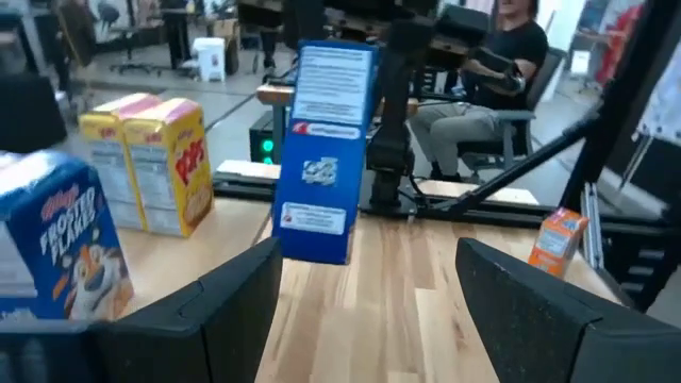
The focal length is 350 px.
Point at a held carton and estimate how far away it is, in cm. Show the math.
Position in the image: (322, 149)
Edges: (306, 261), (343, 41)
Apparent size = √((343 - 306)² + (261 - 41)²) = 223 px
Real size ≈ 11.9 cm
Distance = focal length · real size / apparent size = 350 · 11.9 / 223 = 18.7 cm
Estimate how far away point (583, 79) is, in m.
4.525
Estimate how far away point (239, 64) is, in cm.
554.3
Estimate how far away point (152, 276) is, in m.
0.307
